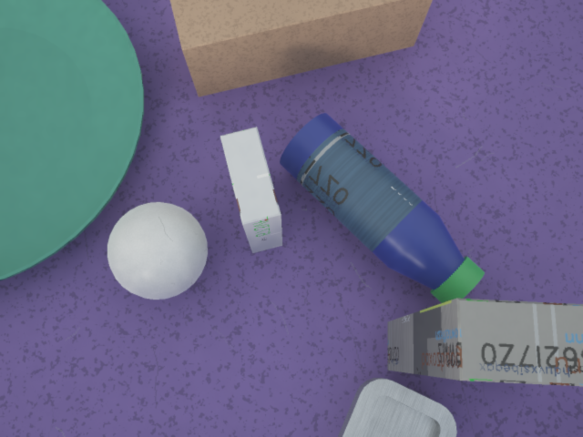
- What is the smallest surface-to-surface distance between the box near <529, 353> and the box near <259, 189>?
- 3 inches
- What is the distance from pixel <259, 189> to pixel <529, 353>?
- 6 inches
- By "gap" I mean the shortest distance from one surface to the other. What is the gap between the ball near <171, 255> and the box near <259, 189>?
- 1 inch
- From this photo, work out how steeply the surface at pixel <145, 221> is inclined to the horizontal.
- 23 degrees
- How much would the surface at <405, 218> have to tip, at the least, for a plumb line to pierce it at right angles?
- 1 degree
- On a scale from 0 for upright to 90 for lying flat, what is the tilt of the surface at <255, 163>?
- 90 degrees
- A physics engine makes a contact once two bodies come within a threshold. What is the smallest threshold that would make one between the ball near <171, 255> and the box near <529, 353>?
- 4 inches
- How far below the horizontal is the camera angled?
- 75 degrees
